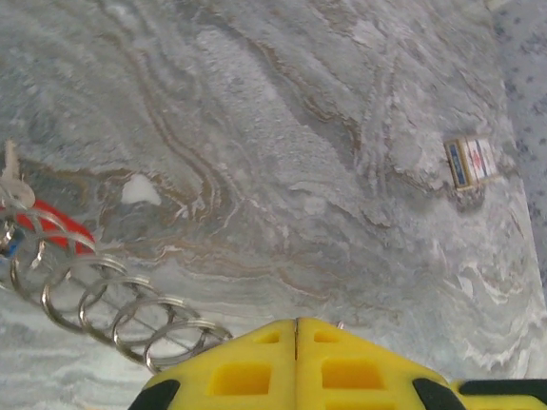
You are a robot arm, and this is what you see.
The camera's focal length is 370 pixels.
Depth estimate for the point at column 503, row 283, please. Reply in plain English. The point at column 503, row 283 is at a depth of 463 mm.
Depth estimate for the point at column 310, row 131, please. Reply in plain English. The point at column 310, row 131 is at a depth of 303 mm.
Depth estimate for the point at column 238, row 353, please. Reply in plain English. The point at column 238, row 353 is at a depth of 74 mm.
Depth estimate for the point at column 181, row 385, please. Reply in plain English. The point at column 181, row 385 is at a depth of 63 mm.
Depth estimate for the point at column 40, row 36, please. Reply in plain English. The point at column 40, row 36 is at a depth of 197 mm.
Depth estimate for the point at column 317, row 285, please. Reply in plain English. The point at column 317, row 285 is at a depth of 280 mm.
